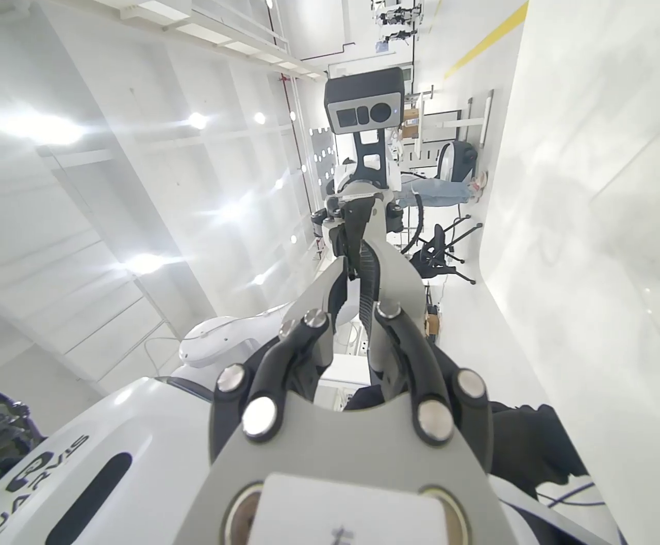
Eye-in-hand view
- Is it the surface at (x=526, y=351) or the surface at (x=506, y=310) that's farther from the camera?
- the surface at (x=506, y=310)
- Is it the surface at (x=434, y=145) or the surface at (x=217, y=82) that's farther from the camera?
- the surface at (x=217, y=82)
- Is it the surface at (x=417, y=69) or the surface at (x=129, y=222) that's farther from the camera?
- the surface at (x=417, y=69)
- what's the real distance the surface at (x=526, y=351) to the surface at (x=129, y=222)
- 5.13 m
- The surface at (x=434, y=145) to the surface at (x=128, y=111), how far?
- 4.63 m
- how far is it the surface at (x=506, y=310) to the surface at (x=217, y=82)
- 6.13 m
